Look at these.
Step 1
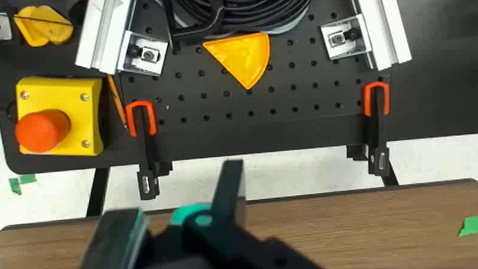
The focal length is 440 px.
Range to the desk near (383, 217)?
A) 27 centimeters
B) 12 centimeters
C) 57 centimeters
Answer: C
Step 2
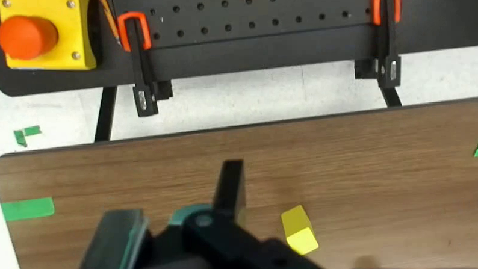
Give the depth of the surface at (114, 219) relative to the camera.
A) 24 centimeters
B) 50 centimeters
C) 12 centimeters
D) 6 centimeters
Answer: C
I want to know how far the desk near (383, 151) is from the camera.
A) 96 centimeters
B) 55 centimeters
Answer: B
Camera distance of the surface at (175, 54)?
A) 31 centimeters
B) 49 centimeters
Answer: B
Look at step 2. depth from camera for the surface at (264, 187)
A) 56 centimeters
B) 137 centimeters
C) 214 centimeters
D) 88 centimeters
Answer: A
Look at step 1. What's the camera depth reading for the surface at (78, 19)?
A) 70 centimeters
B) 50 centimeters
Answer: B
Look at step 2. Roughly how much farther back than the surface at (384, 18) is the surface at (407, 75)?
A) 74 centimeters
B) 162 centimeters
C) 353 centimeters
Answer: A
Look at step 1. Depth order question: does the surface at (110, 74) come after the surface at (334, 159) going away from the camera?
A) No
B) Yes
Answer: A
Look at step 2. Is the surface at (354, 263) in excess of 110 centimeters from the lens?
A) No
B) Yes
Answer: A
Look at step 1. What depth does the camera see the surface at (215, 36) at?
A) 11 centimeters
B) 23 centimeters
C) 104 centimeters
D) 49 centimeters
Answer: D
